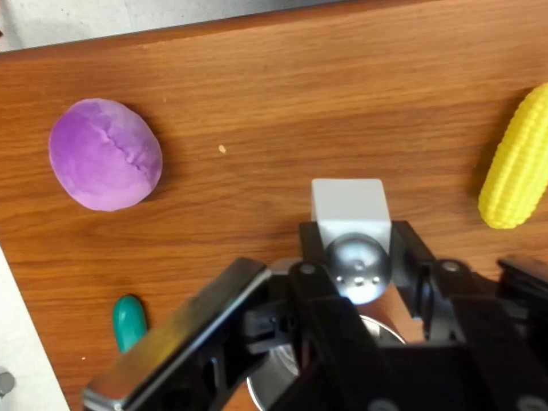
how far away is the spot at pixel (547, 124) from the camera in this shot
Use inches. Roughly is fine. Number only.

9

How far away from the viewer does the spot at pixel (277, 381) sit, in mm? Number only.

333

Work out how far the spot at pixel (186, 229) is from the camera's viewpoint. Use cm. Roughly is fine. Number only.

31

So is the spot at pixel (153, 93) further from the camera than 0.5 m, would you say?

No.

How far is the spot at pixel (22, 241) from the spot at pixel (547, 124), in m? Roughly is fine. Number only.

0.37

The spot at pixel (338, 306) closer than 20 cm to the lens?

Yes.

